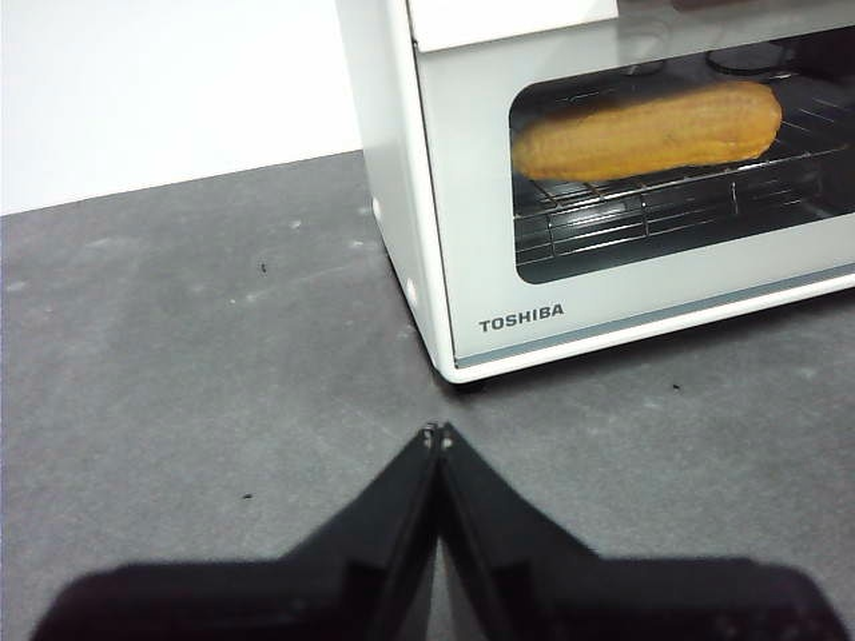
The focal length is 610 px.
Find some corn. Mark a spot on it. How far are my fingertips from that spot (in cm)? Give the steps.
Where the fingertips would meet: pixel (442, 466), depth ~ 12.3 cm
Corn: pixel (726, 120), depth ~ 27.5 cm
Ahead = object depth - fingertip depth = 27.5 - 12.3 = 15.2 cm
Right of the fingertips ~ 12.9 cm
Down from the fingertips ~ -12.0 cm
Straight-line distance = sqrt(ahead**2 + right**2 + down**2) = sqrt(15.2**2 + 12.9**2 + (-12.0)**2) = 23.3 cm
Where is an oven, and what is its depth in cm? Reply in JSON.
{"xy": [527, 266], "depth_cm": 27.6}
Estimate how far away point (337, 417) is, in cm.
31.7
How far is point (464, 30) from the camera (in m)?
0.21
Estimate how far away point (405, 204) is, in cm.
26.1
